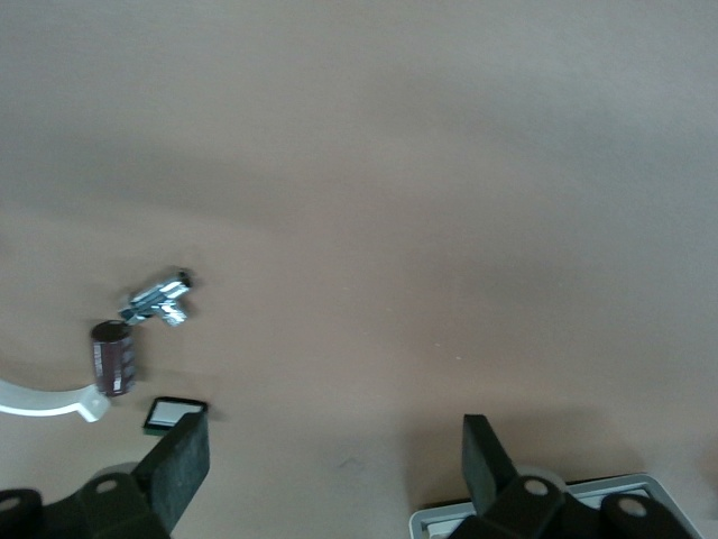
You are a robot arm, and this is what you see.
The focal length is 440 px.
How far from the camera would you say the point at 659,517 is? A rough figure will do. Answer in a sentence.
The estimated depth of the point at 659,517 from the camera is 9 centimetres.
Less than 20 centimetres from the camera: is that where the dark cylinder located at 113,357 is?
No.
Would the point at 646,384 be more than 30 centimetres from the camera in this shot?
Yes.
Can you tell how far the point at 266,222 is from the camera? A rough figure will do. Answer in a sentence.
Looking through the camera, the point at 266,222 is about 33 centimetres away.
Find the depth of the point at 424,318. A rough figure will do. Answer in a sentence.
The point at 424,318 appears at a camera distance of 38 centimetres.
